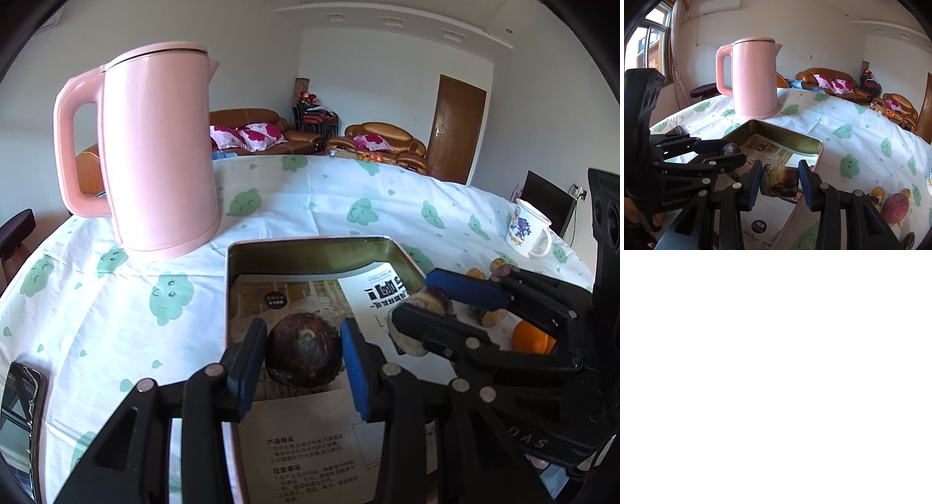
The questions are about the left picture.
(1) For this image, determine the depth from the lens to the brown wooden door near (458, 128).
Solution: 290.7cm or so.
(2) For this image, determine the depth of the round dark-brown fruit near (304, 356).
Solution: 10.3cm or so.
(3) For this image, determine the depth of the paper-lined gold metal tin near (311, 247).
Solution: 20.5cm or so.
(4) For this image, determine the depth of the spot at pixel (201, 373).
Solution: 7.3cm or so.
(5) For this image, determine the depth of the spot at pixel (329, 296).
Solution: 20.8cm or so.
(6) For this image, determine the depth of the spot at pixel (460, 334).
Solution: 8.8cm or so.
